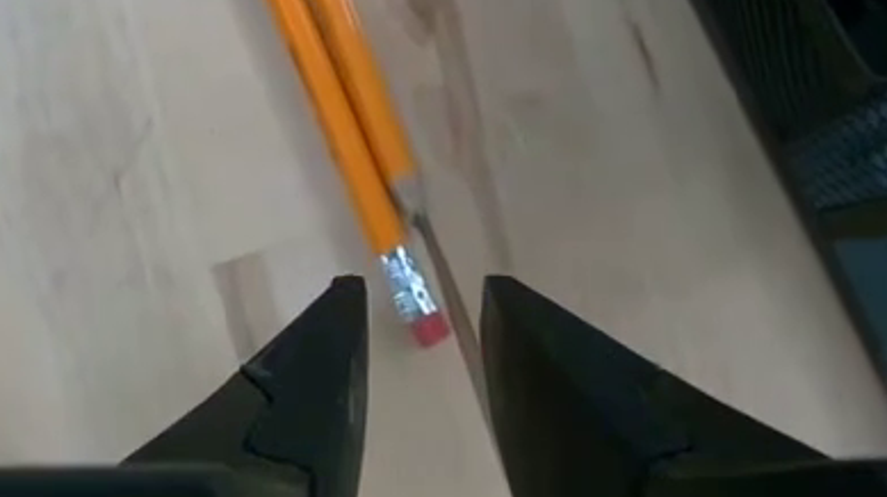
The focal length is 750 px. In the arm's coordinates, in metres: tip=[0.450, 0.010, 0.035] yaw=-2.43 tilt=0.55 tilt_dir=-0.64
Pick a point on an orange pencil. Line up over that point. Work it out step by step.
Orange pencil: at (375, 206)
Going straight down, the gripper lands at: (450, 320)
Error right in the image ≈ -0.015 m
Error up in the image ≈ 0.022 m
Image right, in the arm's axes = (cos(yaw), sin(yaw)) = (cos(-2.43), sin(-2.43)) = (-0.757, -0.653)
Image up, in the arm's axes = (-sin(yaw), cos(yaw)) = (0.653, -0.757)
Move = error right × image right + error up × image up = -0.015 × (-0.757, -0.653) + 0.022 × (0.653, -0.757) = (0.026, -0.007) m
Target = tip + move = (0.450, 0.010) + (0.026, -0.007) = (0.476, 0.003) m
Length of the move = √(0.026² + (-0.007)²) = 0.027 m
Lined up before moving (within 0.02 m)? 0.027 ≥ 0.02, so no
